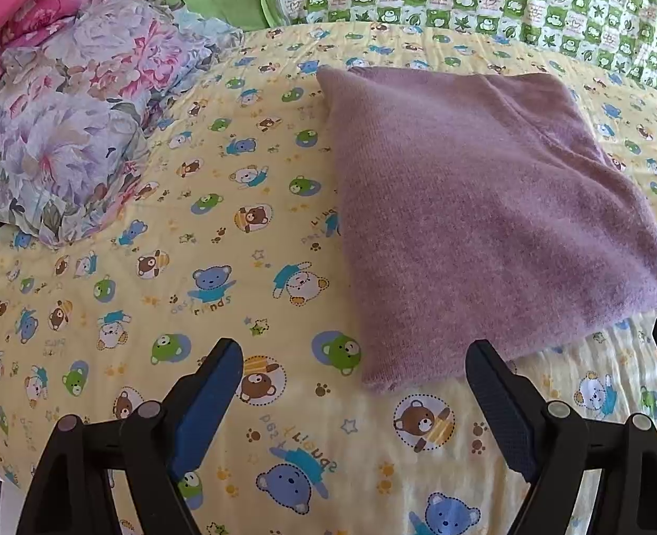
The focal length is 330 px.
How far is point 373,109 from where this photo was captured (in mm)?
200

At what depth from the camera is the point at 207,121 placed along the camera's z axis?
34.2 centimetres

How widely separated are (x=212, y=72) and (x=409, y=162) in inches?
14.89

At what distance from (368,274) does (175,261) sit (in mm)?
153

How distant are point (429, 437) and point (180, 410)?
0.394 feet

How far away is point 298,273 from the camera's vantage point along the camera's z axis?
0.213 meters

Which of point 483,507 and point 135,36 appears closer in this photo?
point 483,507

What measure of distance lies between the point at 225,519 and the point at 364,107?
0.263m

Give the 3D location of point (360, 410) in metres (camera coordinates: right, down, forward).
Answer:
(0.015, 0.073, 0.154)

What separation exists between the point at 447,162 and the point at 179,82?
1.367ft

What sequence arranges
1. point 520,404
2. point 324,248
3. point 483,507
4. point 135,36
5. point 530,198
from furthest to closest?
point 135,36, point 324,248, point 530,198, point 483,507, point 520,404

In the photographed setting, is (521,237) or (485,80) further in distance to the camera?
(485,80)

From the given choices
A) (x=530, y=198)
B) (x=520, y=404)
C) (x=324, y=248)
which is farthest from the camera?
(x=324, y=248)

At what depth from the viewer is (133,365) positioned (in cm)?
17.5

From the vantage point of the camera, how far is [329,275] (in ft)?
0.685

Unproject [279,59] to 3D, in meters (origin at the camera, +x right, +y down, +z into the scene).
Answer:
(-0.073, -0.283, 0.377)

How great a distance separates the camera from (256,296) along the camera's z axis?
0.205m

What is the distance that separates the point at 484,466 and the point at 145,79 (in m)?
0.511

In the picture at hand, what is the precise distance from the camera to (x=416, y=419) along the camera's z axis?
14.7cm

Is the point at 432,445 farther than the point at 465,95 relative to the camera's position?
No

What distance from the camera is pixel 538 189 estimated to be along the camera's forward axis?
6.02 inches

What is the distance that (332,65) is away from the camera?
0.348 metres

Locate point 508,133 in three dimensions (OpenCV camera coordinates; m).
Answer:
(0.134, -0.100, 0.202)
